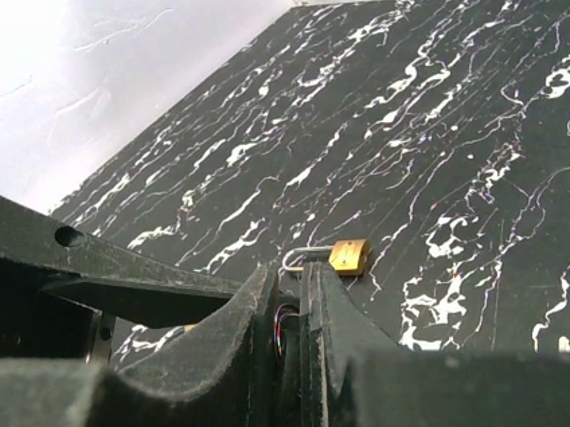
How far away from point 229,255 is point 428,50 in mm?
332

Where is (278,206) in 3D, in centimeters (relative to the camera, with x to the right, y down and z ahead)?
(-0.5, -0.7, 51.1)

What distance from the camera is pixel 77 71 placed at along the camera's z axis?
0.773 m

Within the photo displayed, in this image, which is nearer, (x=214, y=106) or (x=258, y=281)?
(x=258, y=281)

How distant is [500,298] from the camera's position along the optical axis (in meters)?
0.324

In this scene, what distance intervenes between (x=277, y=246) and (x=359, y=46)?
1.160ft

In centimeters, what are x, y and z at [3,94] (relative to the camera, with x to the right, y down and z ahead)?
(-37.4, -15.9, 72.5)

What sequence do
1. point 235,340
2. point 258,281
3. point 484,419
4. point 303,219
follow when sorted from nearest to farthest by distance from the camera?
point 484,419, point 235,340, point 258,281, point 303,219

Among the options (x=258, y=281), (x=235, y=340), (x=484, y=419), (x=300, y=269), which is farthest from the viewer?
(x=300, y=269)

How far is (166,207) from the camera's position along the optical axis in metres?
0.612

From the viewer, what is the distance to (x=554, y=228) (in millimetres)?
342

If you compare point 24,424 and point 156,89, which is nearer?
point 24,424

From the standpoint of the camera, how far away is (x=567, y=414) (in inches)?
1.22

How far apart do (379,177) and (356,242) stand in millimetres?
88

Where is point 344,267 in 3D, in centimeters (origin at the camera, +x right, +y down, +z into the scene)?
(4.5, 4.0, 39.2)

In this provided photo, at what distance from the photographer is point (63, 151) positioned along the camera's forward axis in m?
0.786

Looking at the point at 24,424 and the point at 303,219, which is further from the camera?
the point at 303,219

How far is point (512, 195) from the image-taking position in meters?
0.381

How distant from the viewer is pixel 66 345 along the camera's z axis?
20.6cm

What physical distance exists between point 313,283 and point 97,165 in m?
0.742

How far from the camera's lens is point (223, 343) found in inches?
3.43

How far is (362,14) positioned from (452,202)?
463 millimetres

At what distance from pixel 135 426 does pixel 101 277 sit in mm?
156
